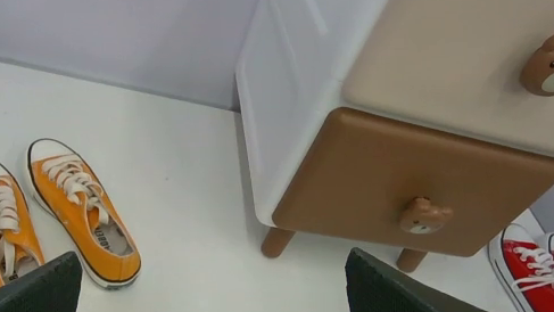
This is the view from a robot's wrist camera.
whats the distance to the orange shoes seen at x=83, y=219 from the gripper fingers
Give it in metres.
From the fingertips, the distance to the orange shoes seen at x=83, y=219 comes to 0.412 metres.
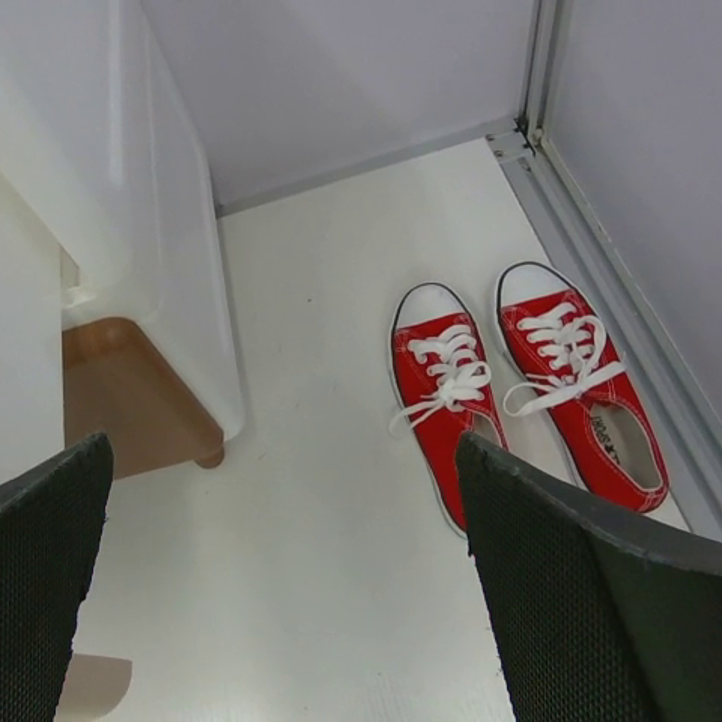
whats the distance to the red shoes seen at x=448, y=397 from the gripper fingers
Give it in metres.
From the fingertips, the distance to the red shoes seen at x=448, y=397 comes to 0.364 metres.
